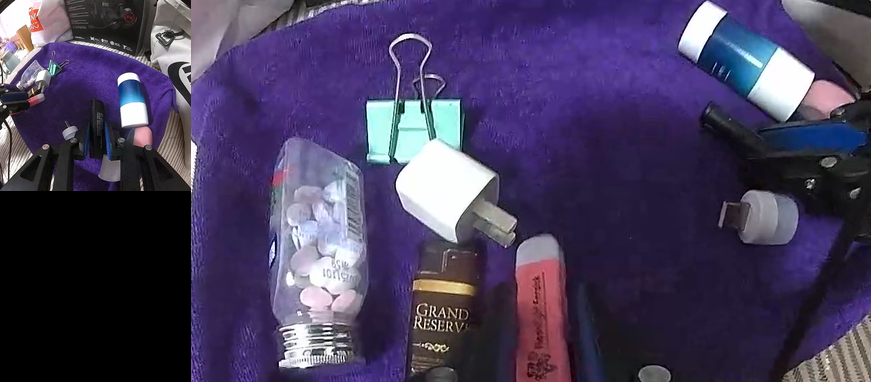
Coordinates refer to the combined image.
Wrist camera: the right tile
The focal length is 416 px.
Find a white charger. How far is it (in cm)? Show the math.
Location: (446, 188)
Opposite edges: (404, 166), (513, 232)
Size in the image = sqrt((513 - 404)**2 + (232 - 166)**2) = 127 px
Real size ~ 4.5 cm
Distance = focal length * real size / size in the image = 416 * 4.5 / 127 = 14.7 cm
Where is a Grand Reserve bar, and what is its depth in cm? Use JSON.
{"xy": [444, 311], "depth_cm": 13.4}
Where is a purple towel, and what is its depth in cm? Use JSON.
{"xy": [605, 74], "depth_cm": 21.0}
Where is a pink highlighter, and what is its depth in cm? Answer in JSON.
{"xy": [544, 363], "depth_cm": 11.1}
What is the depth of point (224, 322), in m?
0.108
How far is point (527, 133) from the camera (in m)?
0.186
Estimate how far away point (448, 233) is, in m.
0.143
